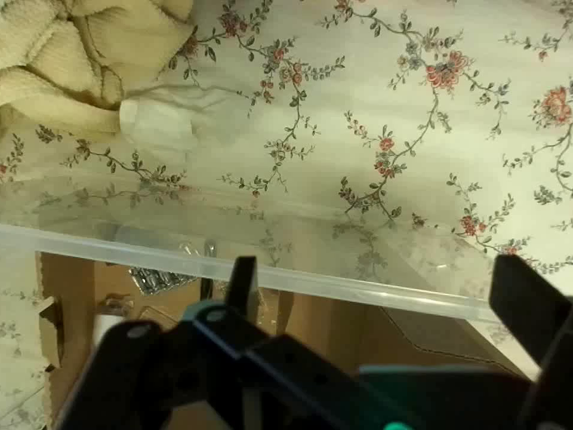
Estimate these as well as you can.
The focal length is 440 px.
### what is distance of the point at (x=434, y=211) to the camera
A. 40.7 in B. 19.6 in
B

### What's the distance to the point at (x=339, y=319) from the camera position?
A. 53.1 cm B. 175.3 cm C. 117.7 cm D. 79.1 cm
A

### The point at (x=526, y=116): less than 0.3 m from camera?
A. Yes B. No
B

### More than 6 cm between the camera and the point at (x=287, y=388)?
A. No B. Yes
B

